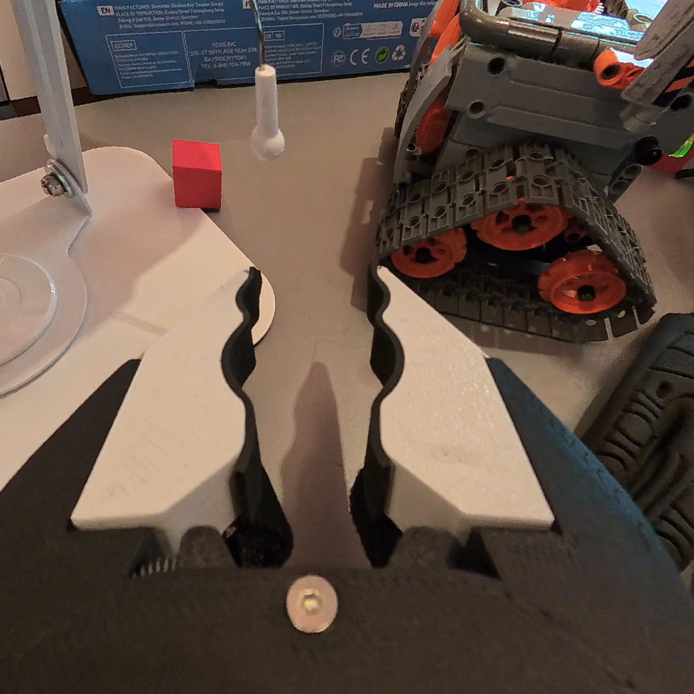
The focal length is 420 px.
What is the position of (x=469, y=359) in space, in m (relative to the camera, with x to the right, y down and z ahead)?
(0.027, 0.002, 0.096)

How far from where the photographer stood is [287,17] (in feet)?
0.853

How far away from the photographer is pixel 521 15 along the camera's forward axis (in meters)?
0.136

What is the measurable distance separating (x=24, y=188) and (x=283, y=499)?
0.217 metres

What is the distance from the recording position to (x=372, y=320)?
134 mm

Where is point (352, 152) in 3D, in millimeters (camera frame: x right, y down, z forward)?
(2, -133, 270)

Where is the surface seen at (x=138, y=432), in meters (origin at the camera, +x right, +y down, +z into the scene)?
(-0.038, 0.015, 0.074)

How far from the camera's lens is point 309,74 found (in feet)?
0.973

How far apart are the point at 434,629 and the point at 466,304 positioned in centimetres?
18.6

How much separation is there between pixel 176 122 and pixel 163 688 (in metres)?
0.300

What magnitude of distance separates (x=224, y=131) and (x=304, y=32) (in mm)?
93

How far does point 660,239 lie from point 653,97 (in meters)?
0.170

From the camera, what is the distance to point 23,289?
0.175 metres

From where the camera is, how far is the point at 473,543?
65mm

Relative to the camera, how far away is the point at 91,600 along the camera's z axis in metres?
0.050

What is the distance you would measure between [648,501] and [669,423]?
4.0 cm

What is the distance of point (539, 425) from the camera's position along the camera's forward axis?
81 mm

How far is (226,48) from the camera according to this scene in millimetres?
262
